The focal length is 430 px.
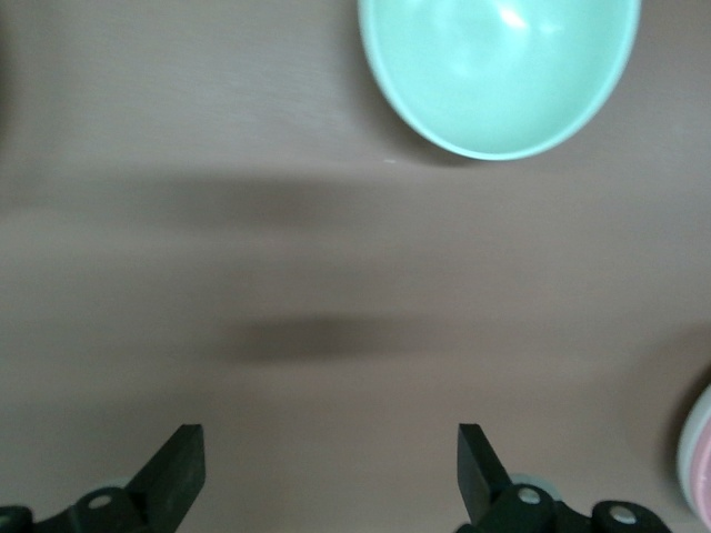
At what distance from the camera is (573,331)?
0.319 m

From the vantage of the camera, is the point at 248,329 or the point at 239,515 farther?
the point at 239,515

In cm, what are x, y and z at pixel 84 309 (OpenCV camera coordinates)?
(-16.5, 2.3, 25.7)

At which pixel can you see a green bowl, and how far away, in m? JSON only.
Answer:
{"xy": [500, 67], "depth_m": 0.239}

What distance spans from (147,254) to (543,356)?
0.282 metres

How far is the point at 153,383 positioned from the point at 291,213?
142 mm

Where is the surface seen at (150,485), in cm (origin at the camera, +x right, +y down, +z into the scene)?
(-5.6, 5.8, 11.4)

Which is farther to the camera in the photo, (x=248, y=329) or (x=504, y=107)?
(x=248, y=329)

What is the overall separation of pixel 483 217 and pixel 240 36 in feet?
0.587

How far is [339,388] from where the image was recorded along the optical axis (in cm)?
29.9

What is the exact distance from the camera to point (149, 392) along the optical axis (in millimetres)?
278

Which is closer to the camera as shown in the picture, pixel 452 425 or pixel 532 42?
pixel 532 42

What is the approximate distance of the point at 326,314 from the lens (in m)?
0.283

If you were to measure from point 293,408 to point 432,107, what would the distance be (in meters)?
0.213

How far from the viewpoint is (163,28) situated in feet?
0.731

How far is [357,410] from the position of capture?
12.08 inches

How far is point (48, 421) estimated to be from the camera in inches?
10.73

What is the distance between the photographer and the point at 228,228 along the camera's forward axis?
0.257m
